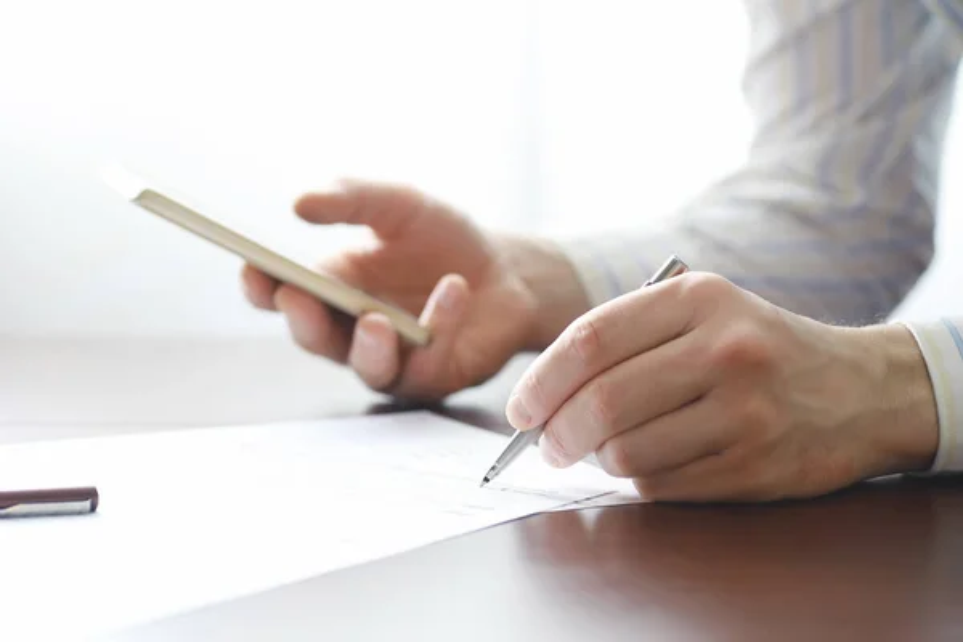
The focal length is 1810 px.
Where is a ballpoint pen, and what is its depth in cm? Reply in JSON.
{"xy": [536, 432], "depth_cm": 62.8}
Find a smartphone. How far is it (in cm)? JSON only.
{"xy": [264, 257], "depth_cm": 81.7}
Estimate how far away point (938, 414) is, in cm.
65.2
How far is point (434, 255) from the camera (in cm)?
97.1
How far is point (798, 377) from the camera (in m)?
0.631
